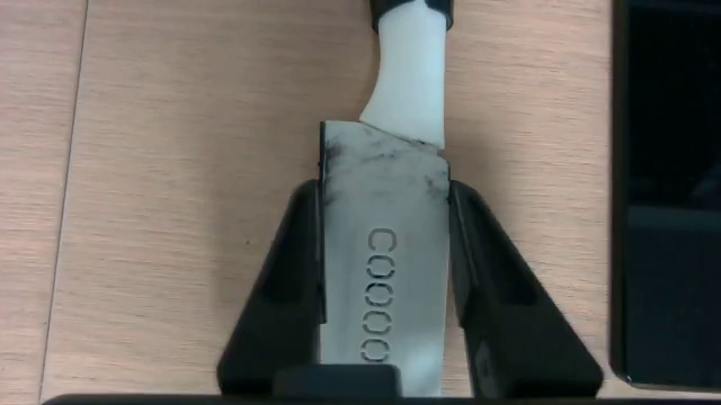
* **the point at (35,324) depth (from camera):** 14 centimeters
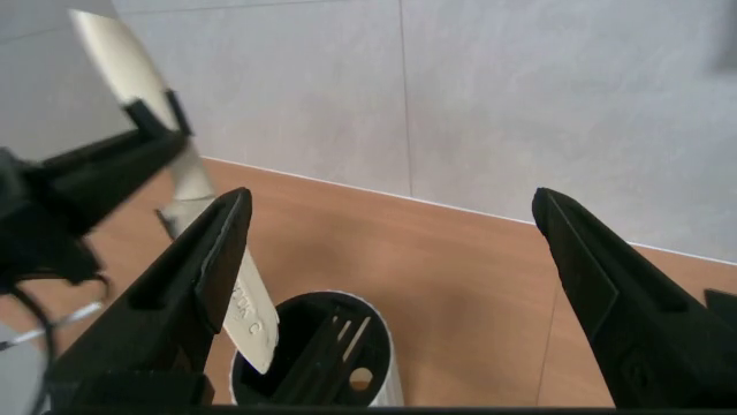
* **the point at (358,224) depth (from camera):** 81 centimeters
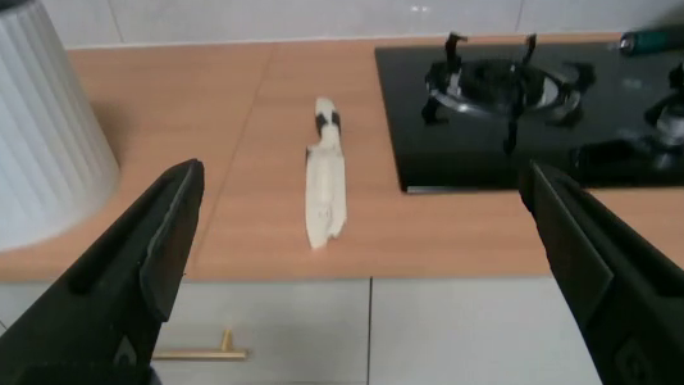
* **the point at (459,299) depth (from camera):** 44 centimeters
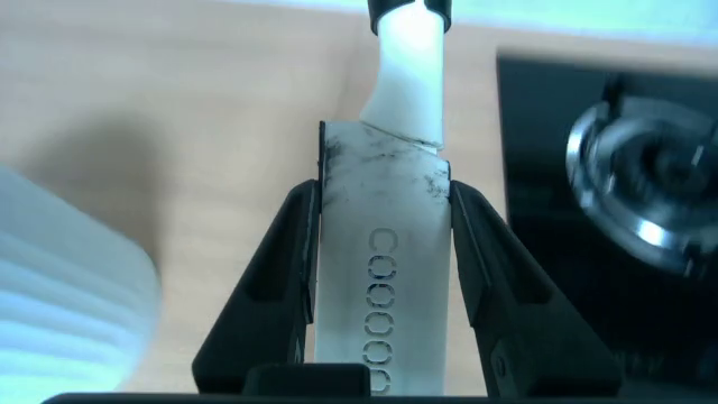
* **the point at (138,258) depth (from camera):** 32 centimeters
